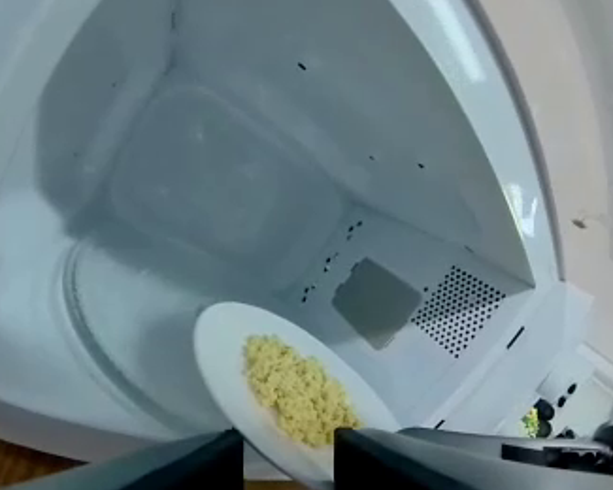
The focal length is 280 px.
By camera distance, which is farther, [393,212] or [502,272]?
[393,212]

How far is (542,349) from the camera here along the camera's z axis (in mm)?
191

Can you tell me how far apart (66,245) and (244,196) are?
0.206 meters

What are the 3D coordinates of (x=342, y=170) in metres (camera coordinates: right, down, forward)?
(0.041, -0.086, 0.330)

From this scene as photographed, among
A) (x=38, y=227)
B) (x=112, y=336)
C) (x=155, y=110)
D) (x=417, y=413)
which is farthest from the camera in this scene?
(x=155, y=110)

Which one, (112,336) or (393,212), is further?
(393,212)

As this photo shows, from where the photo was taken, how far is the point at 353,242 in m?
0.367

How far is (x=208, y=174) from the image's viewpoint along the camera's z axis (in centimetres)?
31.2

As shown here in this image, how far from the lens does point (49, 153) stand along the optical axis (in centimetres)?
14.8

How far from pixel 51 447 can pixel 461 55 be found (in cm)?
22.4

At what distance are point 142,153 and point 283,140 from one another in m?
0.155

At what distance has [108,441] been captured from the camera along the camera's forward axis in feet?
0.293

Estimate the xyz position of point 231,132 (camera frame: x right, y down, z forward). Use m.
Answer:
(-0.081, -0.126, 0.306)

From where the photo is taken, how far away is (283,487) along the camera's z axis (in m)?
0.158

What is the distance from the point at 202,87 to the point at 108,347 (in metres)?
0.269

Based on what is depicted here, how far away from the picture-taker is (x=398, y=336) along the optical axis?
0.250 metres

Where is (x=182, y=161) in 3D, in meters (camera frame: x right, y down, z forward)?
(-0.133, -0.095, 0.294)

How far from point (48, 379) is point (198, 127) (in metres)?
0.276

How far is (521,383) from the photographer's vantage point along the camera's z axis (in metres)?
0.191

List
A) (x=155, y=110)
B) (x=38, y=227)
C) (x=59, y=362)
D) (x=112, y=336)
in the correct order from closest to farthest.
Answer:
(x=59, y=362) < (x=112, y=336) < (x=38, y=227) < (x=155, y=110)

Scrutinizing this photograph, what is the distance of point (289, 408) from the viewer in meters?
0.120

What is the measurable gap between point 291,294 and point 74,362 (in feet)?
1.022

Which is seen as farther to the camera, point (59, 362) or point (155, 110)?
point (155, 110)
